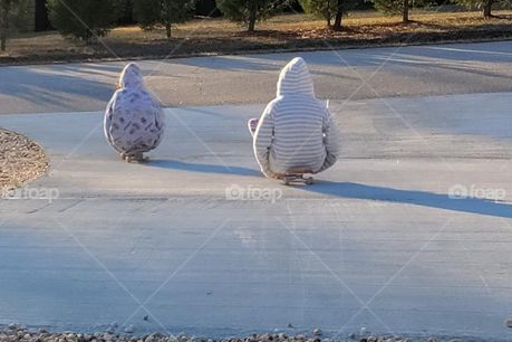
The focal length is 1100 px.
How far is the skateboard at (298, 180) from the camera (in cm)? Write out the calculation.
Edges: (279, 180), (314, 179)
True span ≈ 28.8 cm
Span in pixels = √((314 - 279)² + (180 - 179)²) = 35 px
Distance = focal length × true span / span in pixels = 1100 × 28.8 / 35 = 905.1 cm
